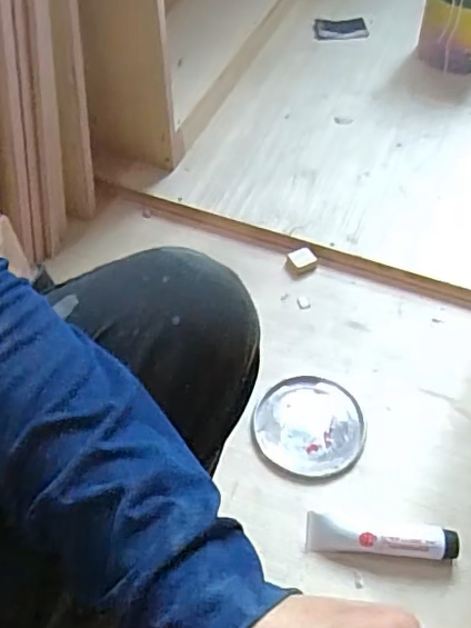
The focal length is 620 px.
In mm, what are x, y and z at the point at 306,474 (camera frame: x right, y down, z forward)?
(91, 204, 792)

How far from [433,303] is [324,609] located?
73.5cm

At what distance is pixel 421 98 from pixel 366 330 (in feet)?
1.724

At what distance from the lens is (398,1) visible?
1172 mm

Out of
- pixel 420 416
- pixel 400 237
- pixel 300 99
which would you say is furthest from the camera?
pixel 300 99

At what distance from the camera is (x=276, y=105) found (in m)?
1.132

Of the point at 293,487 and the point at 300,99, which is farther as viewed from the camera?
the point at 300,99

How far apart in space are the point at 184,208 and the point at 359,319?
33.8 centimetres

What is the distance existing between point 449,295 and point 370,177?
24.9 cm

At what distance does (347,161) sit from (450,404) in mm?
446

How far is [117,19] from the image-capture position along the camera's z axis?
809mm

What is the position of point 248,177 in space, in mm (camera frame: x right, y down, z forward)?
(22, -227, 1036)

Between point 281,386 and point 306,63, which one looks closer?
point 281,386

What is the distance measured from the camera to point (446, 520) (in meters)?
0.743

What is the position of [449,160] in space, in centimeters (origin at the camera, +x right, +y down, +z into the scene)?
(37.3, -26.6, 107.2)

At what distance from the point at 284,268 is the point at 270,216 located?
0.302ft

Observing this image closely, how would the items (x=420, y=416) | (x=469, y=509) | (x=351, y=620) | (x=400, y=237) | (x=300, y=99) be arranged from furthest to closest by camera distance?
(x=300, y=99)
(x=400, y=237)
(x=420, y=416)
(x=469, y=509)
(x=351, y=620)

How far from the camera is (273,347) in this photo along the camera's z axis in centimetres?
88.0

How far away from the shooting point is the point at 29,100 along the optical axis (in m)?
0.853

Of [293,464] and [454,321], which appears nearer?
[293,464]

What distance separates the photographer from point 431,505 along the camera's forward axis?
75.9 centimetres

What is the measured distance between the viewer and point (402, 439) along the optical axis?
0.810m

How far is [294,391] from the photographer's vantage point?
0.848 meters
